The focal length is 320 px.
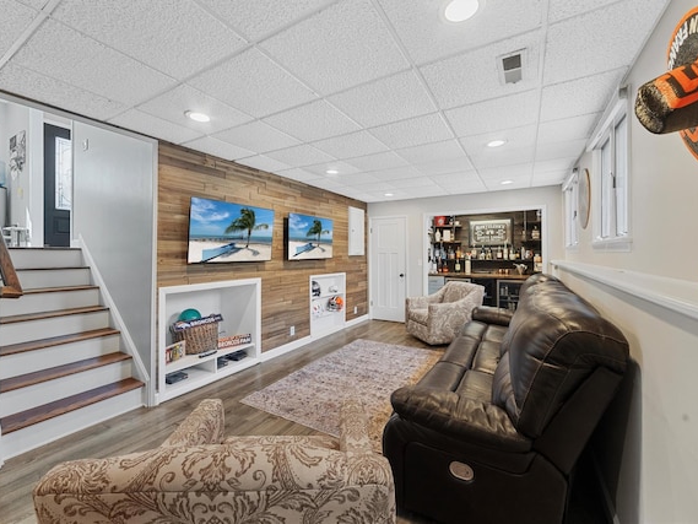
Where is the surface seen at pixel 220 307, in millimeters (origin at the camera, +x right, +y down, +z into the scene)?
(-1594, 559, 3875)

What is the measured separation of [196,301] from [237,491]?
10.7 ft

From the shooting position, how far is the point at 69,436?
229 centimetres

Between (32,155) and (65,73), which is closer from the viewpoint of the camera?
(65,73)

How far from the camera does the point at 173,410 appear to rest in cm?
273

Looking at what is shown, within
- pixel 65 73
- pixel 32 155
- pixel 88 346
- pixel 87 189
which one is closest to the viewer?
pixel 65 73

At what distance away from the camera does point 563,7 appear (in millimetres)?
1363

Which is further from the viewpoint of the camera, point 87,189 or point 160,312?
point 87,189

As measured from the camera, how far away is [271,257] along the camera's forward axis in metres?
4.10

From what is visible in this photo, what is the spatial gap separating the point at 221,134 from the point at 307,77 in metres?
1.22

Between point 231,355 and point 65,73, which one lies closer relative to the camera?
point 65,73

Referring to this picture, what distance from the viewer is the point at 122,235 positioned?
308 cm

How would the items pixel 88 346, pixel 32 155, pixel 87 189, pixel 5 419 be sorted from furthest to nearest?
pixel 32 155, pixel 87 189, pixel 88 346, pixel 5 419

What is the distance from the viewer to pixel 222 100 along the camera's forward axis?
2124 millimetres

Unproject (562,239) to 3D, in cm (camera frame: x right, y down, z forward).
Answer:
(328, -34, 503)

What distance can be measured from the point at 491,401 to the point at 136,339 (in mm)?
2983

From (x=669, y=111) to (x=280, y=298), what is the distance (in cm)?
393

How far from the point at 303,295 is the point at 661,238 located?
3882mm

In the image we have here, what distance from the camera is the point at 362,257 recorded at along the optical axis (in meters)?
6.31

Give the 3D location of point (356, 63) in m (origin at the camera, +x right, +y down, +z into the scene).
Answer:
(0.04, -1.08, 1.74)

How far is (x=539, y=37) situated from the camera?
155cm

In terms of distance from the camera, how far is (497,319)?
12.4ft

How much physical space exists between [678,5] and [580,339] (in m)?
1.37
